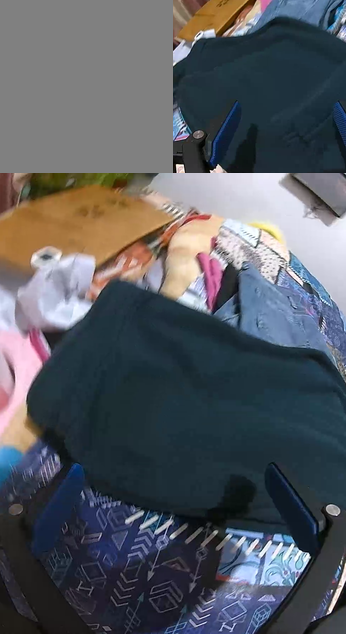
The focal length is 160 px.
Find the distance between the dark teal pants at pixel (316, 94) and the camera.
Answer:
About 16 centimetres.
Find the distance between the flat cardboard box at pixel (230, 7) and the camera.
Answer:
About 64 centimetres.
Find the distance between the spot at (249, 52) and the camera.
Answer:
About 28 centimetres.
